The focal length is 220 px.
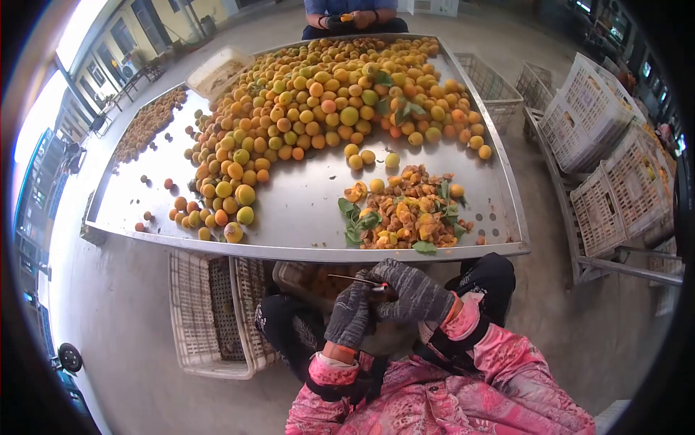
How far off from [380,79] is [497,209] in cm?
45.7

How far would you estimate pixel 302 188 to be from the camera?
550mm

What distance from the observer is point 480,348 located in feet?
0.80

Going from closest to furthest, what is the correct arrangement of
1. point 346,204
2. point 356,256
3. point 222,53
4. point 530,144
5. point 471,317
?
point 471,317, point 356,256, point 346,204, point 222,53, point 530,144

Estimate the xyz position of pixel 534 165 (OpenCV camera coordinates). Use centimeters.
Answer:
(92.9, -20.9, 83.4)

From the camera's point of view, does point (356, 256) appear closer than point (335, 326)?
No

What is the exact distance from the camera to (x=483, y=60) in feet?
4.10

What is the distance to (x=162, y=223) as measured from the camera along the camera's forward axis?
1.799 feet

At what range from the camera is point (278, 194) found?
21.54 inches

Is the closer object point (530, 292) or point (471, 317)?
point (471, 317)

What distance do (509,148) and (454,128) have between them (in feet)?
2.16

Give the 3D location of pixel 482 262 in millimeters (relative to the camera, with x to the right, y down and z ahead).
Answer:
(252, 108, 366)

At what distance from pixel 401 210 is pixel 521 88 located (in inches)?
58.45

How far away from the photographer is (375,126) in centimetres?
60.7

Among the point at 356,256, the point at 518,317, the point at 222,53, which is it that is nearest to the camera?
the point at 356,256

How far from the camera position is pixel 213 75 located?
0.80 meters

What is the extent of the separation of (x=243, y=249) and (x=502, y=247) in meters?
0.55

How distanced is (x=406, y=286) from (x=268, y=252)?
0.946 feet

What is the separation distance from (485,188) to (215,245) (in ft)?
2.24

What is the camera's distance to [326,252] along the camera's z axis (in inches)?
16.26

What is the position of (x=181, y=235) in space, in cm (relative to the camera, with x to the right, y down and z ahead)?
(-52.1, 8.8, 52.7)

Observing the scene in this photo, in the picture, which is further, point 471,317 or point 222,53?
point 222,53

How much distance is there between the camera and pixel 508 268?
1.095 feet
